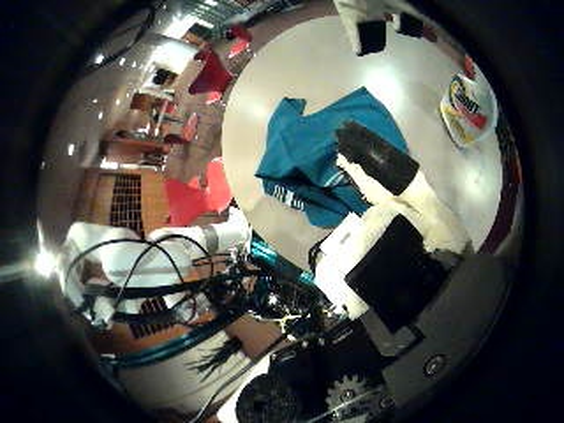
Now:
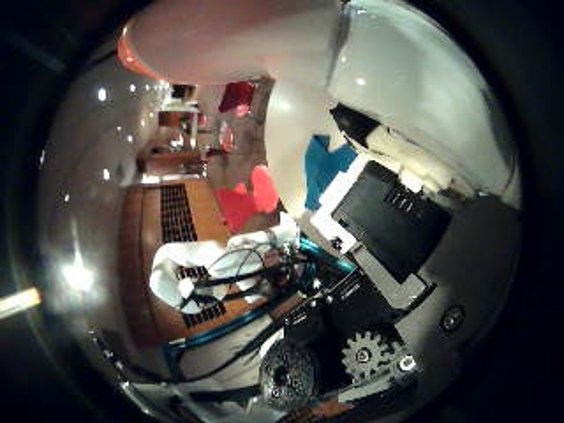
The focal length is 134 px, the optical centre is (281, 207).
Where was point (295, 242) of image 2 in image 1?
[244, 247]
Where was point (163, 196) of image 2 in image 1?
[116, 185]
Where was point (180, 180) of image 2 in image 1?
[137, 170]
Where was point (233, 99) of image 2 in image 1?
[206, 83]
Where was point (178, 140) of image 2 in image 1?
[145, 127]
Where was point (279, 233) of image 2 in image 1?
[222, 232]
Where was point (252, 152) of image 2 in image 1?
[215, 147]
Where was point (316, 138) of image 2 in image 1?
[287, 101]
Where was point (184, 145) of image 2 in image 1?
[149, 132]
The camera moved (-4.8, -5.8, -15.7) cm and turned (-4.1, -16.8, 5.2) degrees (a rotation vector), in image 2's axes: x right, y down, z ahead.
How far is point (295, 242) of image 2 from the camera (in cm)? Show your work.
Match in image 1: (244, 247)
Lens distortion: small
Corrected for the turn = (244, 247) rotated by (4.1, 16.8, -5.2) degrees = (288, 237)
Disparity in x = 288 - 295 = -7 px, too small to triangulate
Depth by eye ≈ 68.3 cm
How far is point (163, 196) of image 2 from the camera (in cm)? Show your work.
Match in image 1: (116, 185)
Lens distortion: too large to triangulate
Depth by eye ≈ 299.0 cm
